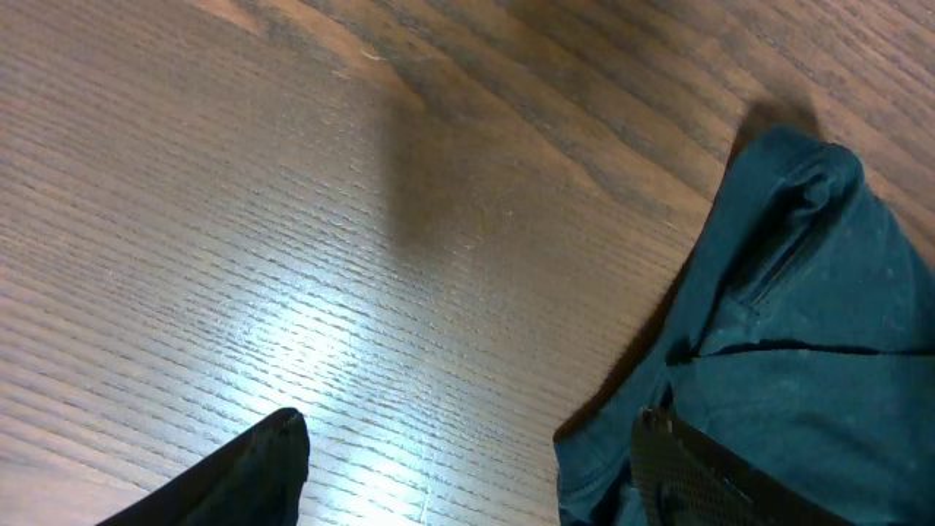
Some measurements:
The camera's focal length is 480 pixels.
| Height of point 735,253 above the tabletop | 0.0 cm. |
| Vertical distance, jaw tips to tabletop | 9.3 cm. |
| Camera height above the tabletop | 18.0 cm. |
